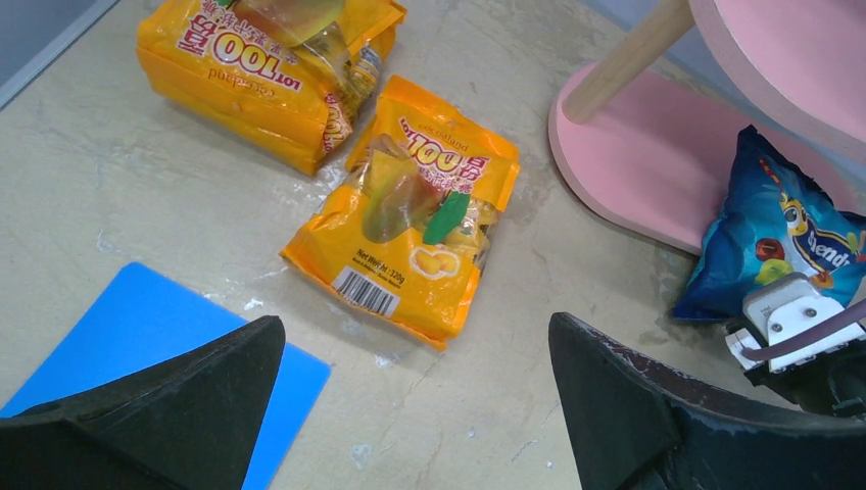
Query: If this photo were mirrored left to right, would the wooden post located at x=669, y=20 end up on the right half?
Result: no
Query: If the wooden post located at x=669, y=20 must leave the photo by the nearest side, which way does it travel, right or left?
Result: right
